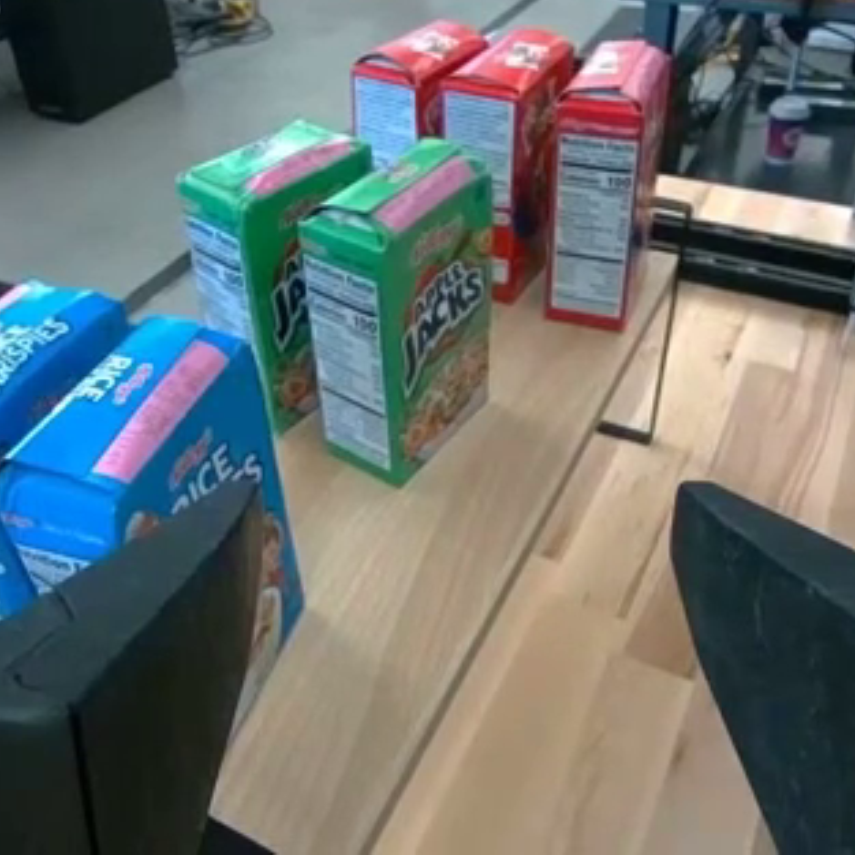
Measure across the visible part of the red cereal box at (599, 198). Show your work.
Real size: about 13.9 cm
Edges: (582, 322), (621, 41)
Apparent size = sqrt((621 - 582)^2 + (322 - 41)^2) = 284 px
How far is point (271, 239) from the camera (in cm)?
35.4
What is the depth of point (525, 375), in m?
0.436
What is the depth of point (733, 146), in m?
2.610
